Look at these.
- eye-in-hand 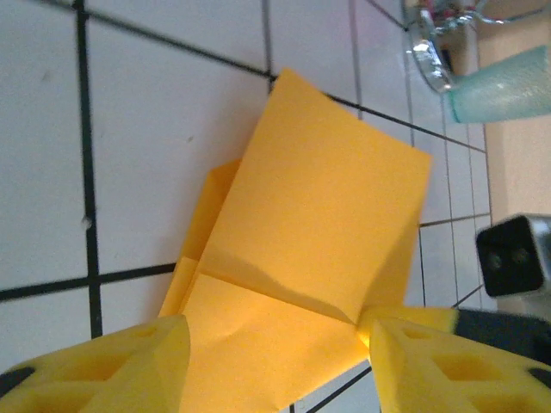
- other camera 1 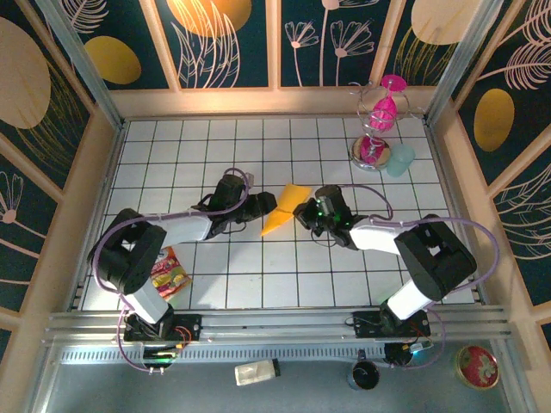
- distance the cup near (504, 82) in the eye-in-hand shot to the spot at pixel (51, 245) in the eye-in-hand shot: 46 cm
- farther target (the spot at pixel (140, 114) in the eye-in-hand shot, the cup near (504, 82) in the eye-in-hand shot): the cup near (504, 82) in the eye-in-hand shot
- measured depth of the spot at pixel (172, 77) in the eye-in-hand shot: 15 cm
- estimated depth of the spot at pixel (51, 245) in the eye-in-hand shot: 11 cm
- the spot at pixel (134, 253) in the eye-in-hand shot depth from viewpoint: 14 cm
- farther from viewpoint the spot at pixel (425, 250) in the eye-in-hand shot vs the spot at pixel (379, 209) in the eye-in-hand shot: the spot at pixel (425, 250) in the eye-in-hand shot
